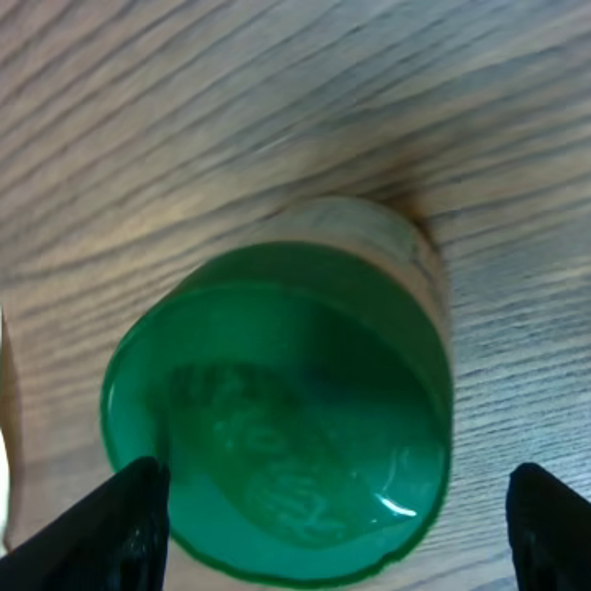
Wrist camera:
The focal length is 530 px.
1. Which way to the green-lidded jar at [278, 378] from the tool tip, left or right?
left
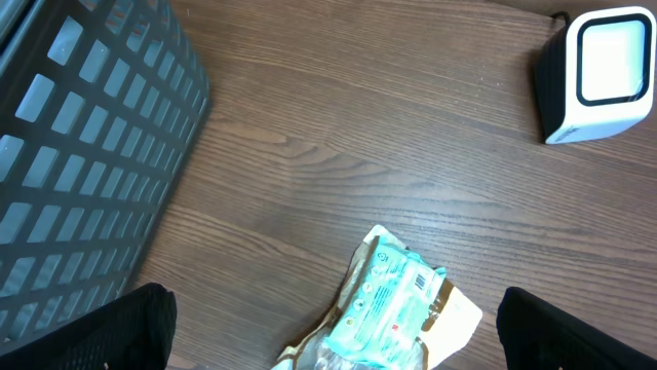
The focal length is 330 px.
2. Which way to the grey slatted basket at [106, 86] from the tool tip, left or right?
left
